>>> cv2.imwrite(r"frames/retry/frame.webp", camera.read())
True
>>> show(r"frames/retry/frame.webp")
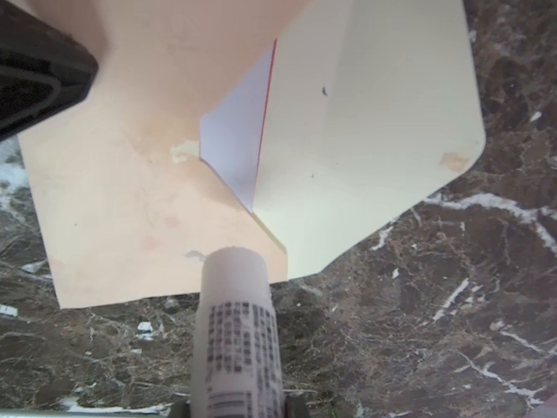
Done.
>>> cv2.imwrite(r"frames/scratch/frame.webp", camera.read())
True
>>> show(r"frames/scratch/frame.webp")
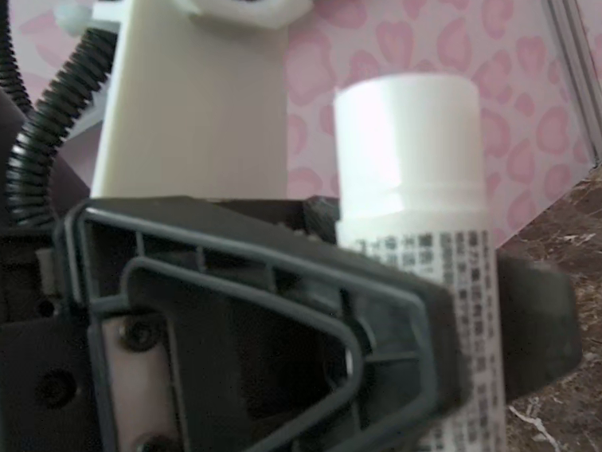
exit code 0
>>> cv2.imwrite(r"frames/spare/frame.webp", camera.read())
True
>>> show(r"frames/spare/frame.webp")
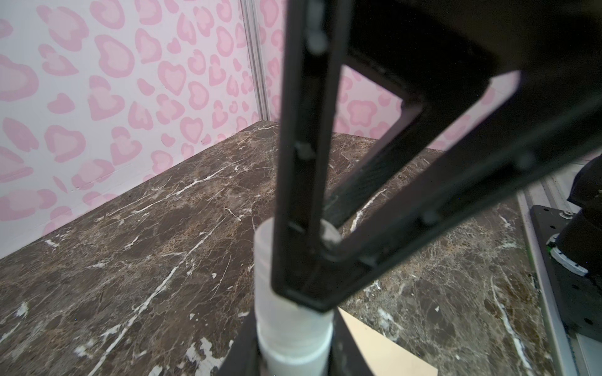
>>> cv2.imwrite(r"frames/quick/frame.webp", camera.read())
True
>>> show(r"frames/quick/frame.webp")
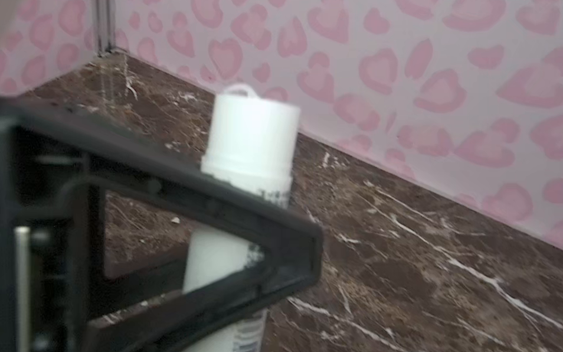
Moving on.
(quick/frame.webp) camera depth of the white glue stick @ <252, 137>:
10 cm
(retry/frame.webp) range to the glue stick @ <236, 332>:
10 cm
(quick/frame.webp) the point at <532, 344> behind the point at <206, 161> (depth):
38 cm
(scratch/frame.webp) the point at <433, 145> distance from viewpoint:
8 cm
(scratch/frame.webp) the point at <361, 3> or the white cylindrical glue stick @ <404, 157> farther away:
The point at <361, 3>
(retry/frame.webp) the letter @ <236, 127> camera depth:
13 cm
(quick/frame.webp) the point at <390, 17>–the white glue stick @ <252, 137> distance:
56 cm
